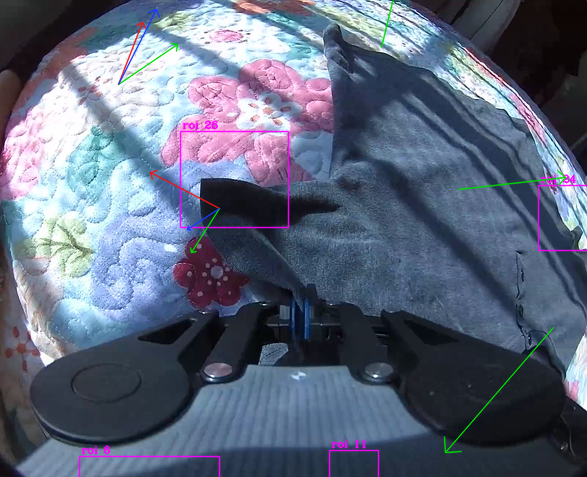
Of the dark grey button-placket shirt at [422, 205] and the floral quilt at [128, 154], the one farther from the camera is the dark grey button-placket shirt.
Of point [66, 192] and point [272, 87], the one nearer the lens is point [66, 192].
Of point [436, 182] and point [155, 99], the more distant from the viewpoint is point [436, 182].
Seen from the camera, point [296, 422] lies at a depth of 1.8 inches.
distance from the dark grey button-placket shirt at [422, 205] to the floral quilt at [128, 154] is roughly 9.2 inches
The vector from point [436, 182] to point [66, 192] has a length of 12.0 inches.
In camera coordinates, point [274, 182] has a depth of 7.5 inches.
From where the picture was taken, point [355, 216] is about 7.3 inches away.
